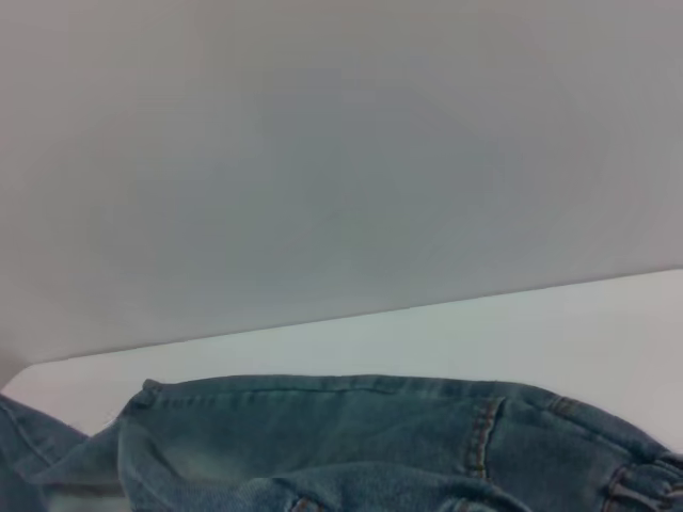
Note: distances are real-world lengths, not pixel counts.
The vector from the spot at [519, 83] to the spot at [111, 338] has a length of 54.7 cm.
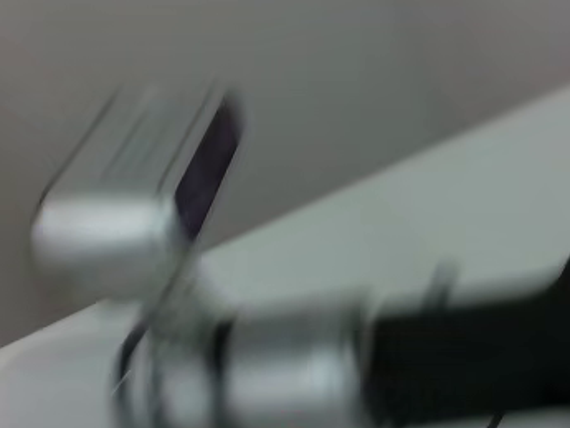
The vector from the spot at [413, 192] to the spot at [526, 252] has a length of 11.9 cm.
